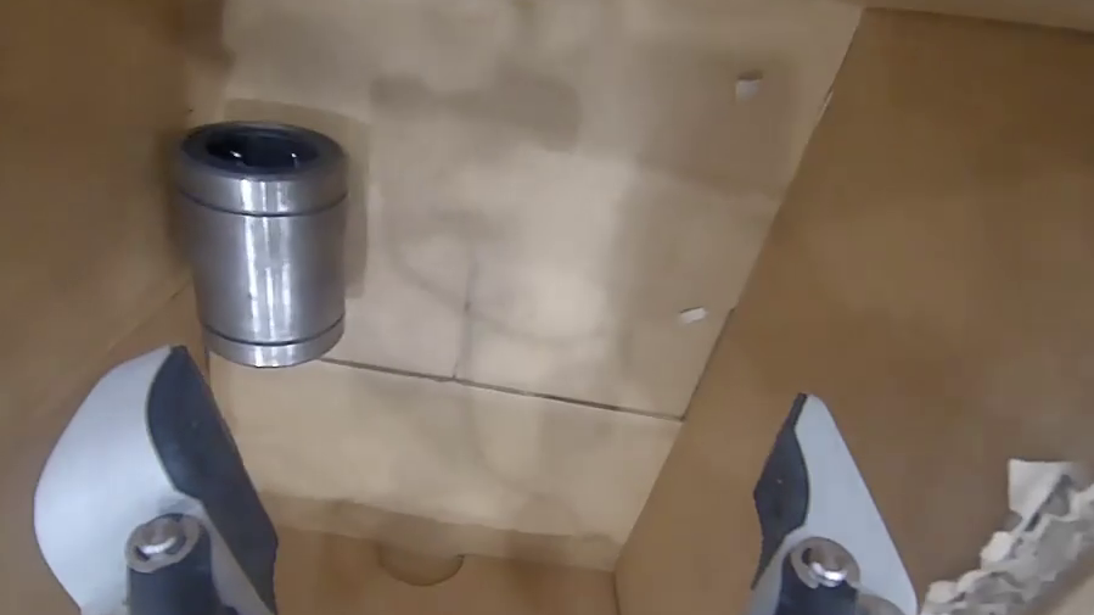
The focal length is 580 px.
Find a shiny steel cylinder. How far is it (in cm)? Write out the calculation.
Location: (265, 257)
Opposite edges: (253, 366), (263, 124)
Size in the image = √((263 − 253)² + (366 − 124)²) = 242 px
Actual size ≈ 8.1 cm
Depth = focal length × actual size ÷ size in the image = 580 × 8.1 ÷ 242 = 19.4 cm
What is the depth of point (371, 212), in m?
0.222
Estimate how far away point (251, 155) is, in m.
0.191
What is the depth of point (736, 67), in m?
0.194
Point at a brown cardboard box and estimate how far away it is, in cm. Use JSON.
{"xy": [994, 223], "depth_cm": 12.6}
